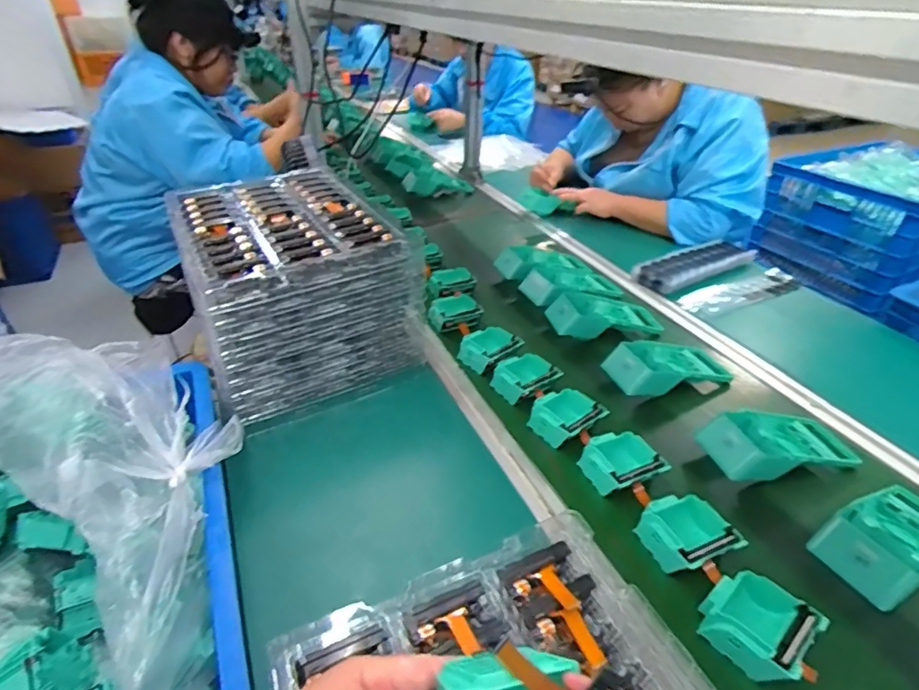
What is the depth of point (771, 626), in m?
0.44
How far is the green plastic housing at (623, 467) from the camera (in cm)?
60.8
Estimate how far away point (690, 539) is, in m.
0.51
